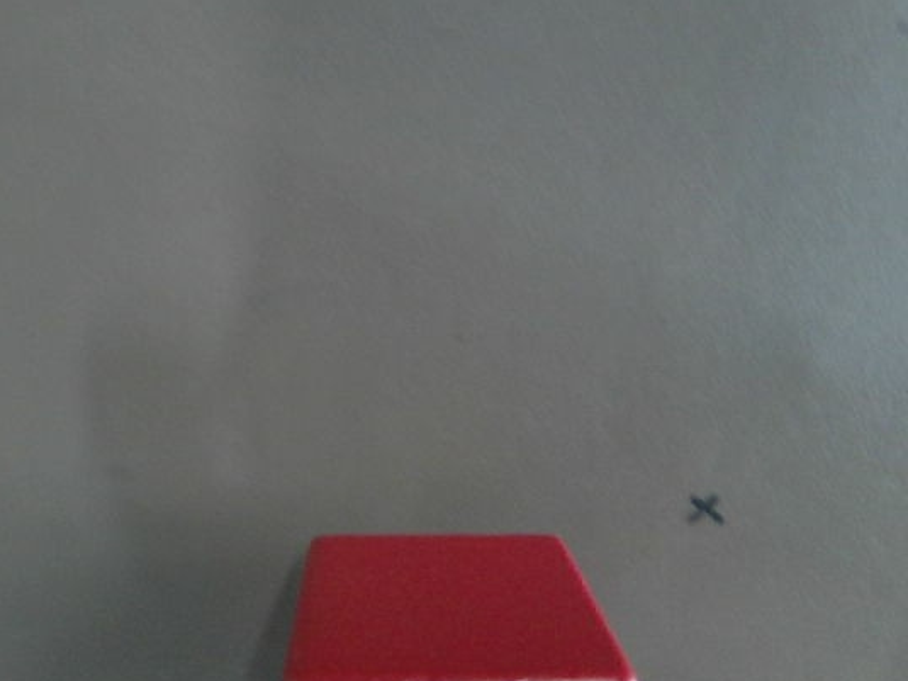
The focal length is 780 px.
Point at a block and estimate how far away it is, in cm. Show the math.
Position in the image: (416, 624)
Edges: (294, 625), (606, 625)
Size in the image = 606 − 294 = 312 px
Real size ≈ 4.7 cm
Depth = focal length × real size / size in the image = 780 × 4.7 / 312 = 11.8 cm
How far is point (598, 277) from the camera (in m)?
0.17
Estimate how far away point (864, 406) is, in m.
0.17
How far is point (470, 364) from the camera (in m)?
0.17
